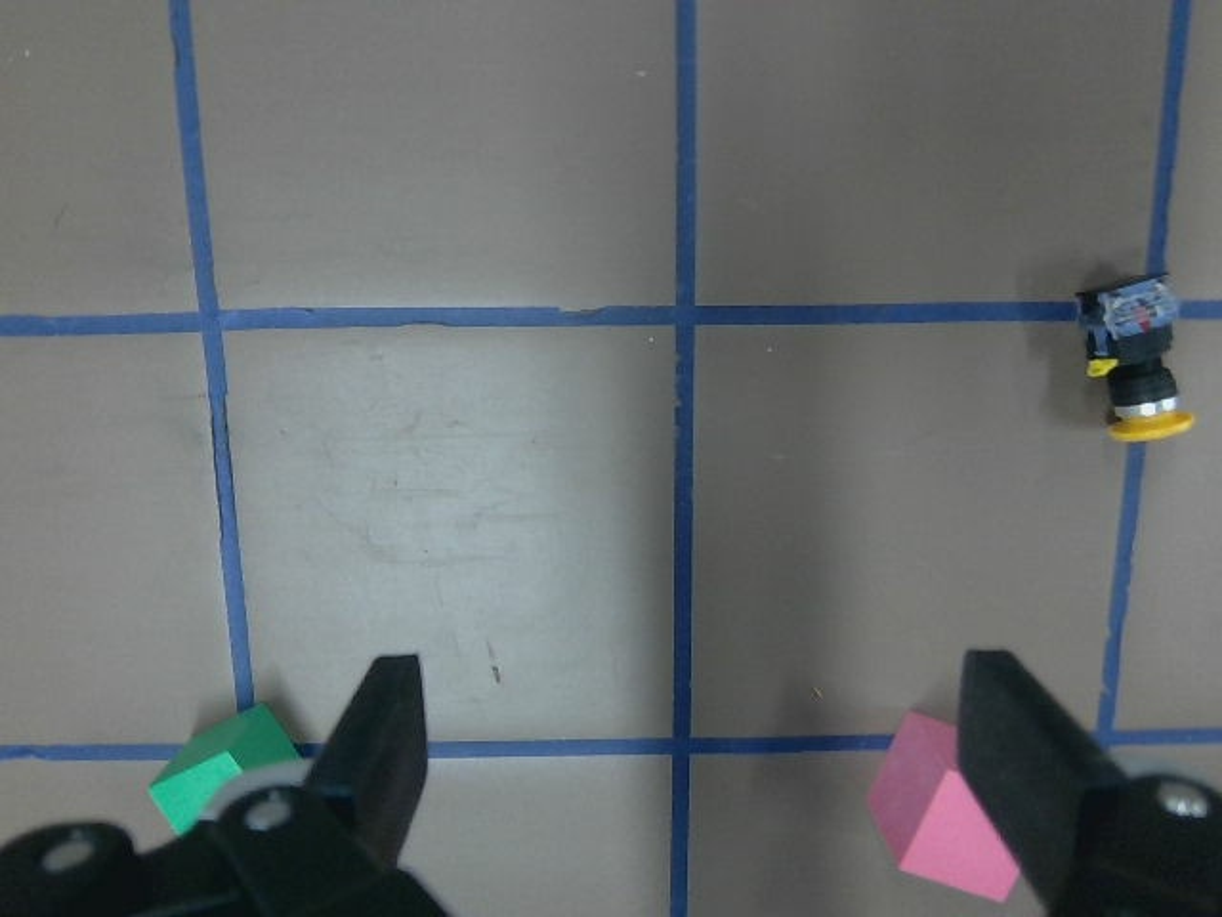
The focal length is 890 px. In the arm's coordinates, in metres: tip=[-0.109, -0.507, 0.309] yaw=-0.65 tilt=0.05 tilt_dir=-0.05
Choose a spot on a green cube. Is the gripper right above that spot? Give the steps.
Green cube: pixel (243, 744)
Spot straight below the gripper: (638, 425)
Gap right in the image: about -0.205 m
Gap up in the image: about -0.157 m
Image right, in the arm's axes = (cos(yaw), sin(yaw)) = (cos(-0.65), sin(-0.65)) = (0.796, -0.605)
Image up, in the arm's axes = (-sin(yaw), cos(yaw)) = (0.605, 0.796)
Move = gap right * image right + gap up * image up = -0.205 * (0.796, -0.605) + (-0.157) * (0.605, 0.796) = (-0.258, -0.001) m
Goal = tip + move = (-0.109, -0.507) + (-0.258, -0.001) = (-0.367, -0.508) m
Distance to move = sqrt((-0.258)^2 + (-0.001)^2) = 0.258 m
Lined up (within 0.02 m)? 0.258 >= 0.02, so no
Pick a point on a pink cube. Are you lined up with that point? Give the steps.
Pink cube: pixel (936, 826)
Spot straight below the gripper: (638, 425)
Gap right in the image: about 0.144 m
Gap up in the image: about -0.197 m
Image right, in the arm's axes = (cos(yaw), sin(yaw)) = (cos(-0.65), sin(-0.65)) = (0.796, -0.605)
Image up, in the arm's axes = (-sin(yaw), cos(yaw)) = (0.605, 0.796)
Move = gap right * image right + gap up * image up = 0.144 * (0.796, -0.605) + (-0.197) * (0.605, 0.796) = (-0.005, -0.244) m
Goal = tip + move = (-0.109, -0.507) + (-0.005, -0.244) = (-0.114, -0.751) m
Distance to move = sqrt((-0.005)^2 + (-0.244)^2) = 0.244 m
Lined up (within 0.02 m)? 0.244 >= 0.02, so no
